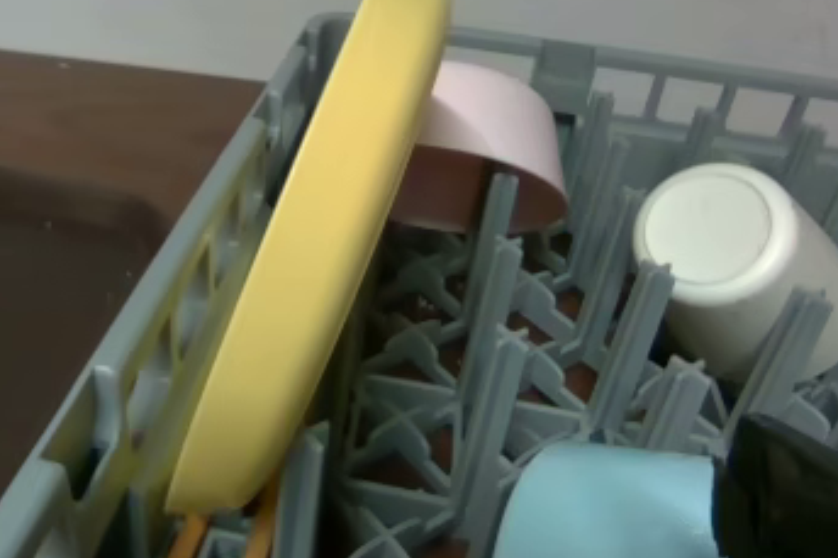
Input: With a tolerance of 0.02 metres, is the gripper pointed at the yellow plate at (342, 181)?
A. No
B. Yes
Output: B.
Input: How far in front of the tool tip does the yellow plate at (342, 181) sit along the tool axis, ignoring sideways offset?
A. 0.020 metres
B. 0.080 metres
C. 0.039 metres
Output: B.
